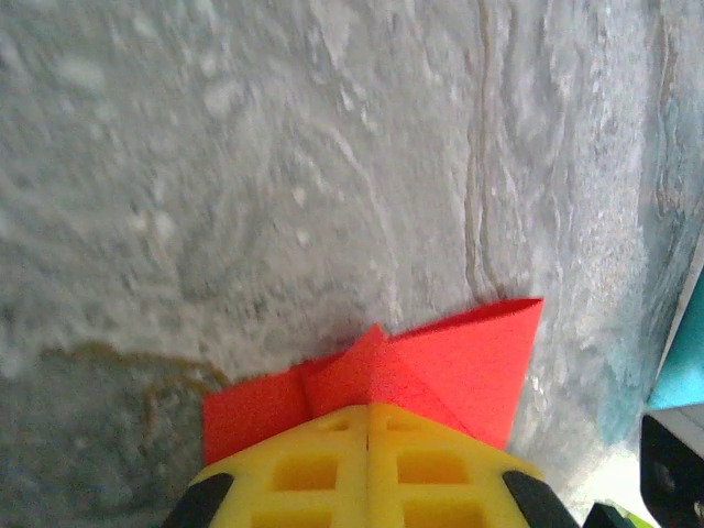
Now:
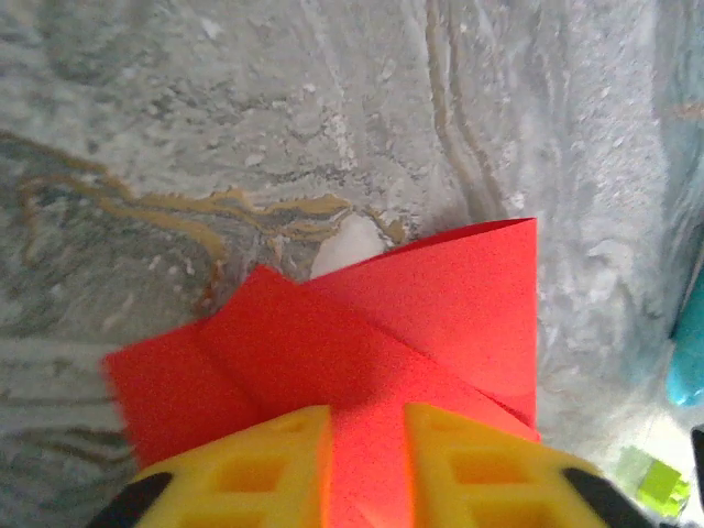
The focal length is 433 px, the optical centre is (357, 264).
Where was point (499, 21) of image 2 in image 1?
[522, 180]
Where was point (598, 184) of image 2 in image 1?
[592, 288]
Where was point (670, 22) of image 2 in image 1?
[653, 149]
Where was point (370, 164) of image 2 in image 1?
[413, 316]
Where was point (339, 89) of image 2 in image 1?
[395, 263]
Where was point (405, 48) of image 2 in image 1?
[448, 219]
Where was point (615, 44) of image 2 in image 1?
[610, 175]
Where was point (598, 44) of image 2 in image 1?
[597, 179]
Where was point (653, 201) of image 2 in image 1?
[636, 292]
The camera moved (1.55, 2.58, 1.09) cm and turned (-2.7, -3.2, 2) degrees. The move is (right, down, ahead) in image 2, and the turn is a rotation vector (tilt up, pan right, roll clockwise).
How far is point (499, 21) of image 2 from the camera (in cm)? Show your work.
In image 1: (522, 180)
Lens distortion: small
Without the rotation = (522, 180) rotated by (2.7, 3.2, -2) degrees = (549, 150)
Disparity in y = 150 - 21 = 129 px
Pixels from centre = 150 - 264 = -114 px
Depth = (focal length * move down - pixels from centre * move ahead) / disparity = (433 * 2.58 - (-114) * 1.09) / 129 = (1117.14 - (-124.26)) / 129 = 1241.4 / 129 = 9.6 cm
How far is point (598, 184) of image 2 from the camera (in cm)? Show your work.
In image 1: (592, 288)
Lens distortion: small
Without the rotation = (592, 288) rotated by (2.7, 3.2, -2) degrees = (624, 259)
Disparity in y = 259 - 184 = 75 px
Pixels from centre = 259 - 264 = -5 px
Depth = (focal length * move down - pixels from centre * move ahead) / disparity = (433 * 2.58 - (-5) * 1.09) / 75 = (1117.14 - (-5.45)) / 75 = 1122.59 / 75 = 15.0 cm
